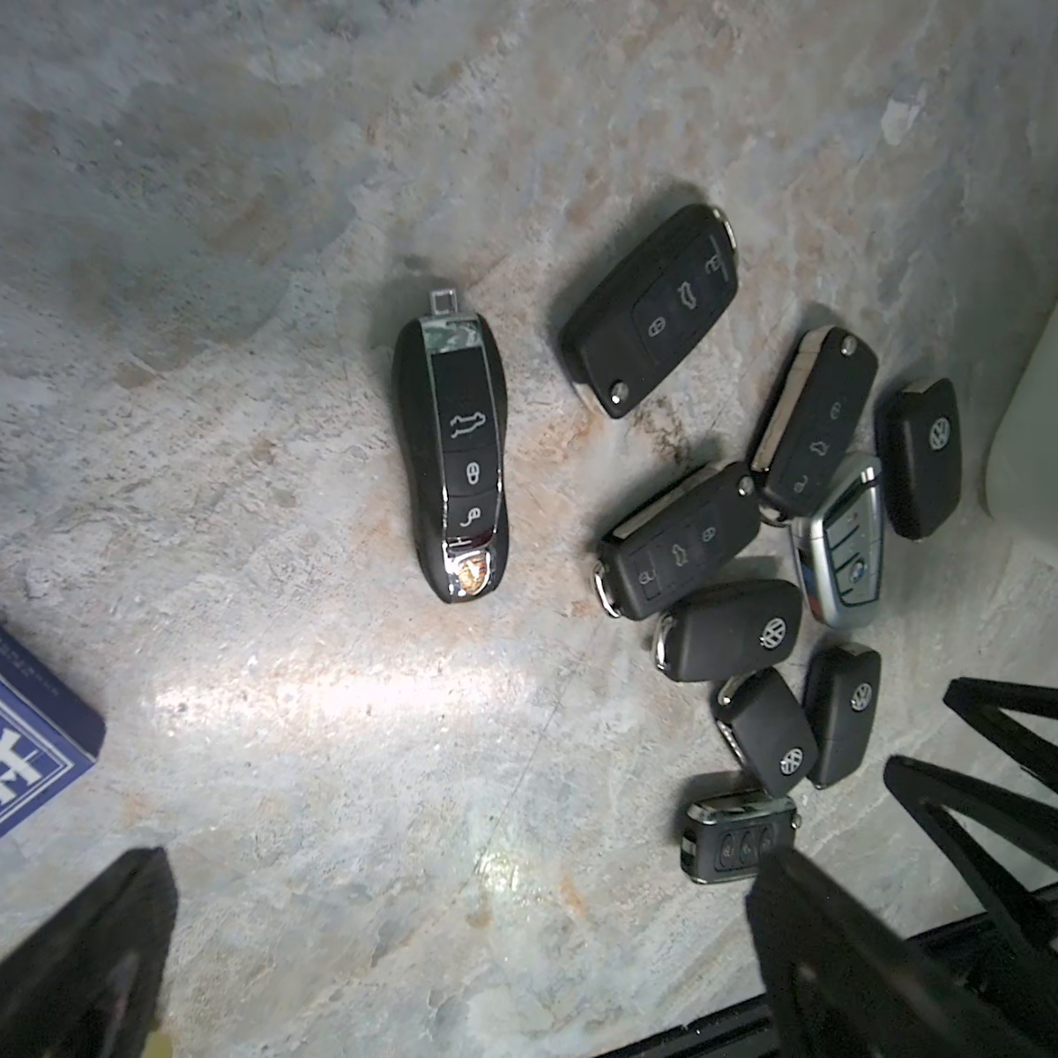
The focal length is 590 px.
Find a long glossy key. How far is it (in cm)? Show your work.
Pixel: (455, 460)
Opposite edges: (402, 448), (505, 443)
Size in the image = √((505 - 402)² + (448 - 443)²) = 103 px
Actual size ≈ 2.8 cm
Distance from the camera = focal length · actual size / size in the image = 590 · 2.8 / 103 = 16.0 cm
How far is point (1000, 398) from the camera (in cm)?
27.7
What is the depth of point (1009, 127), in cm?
23.5
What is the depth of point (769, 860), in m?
0.089
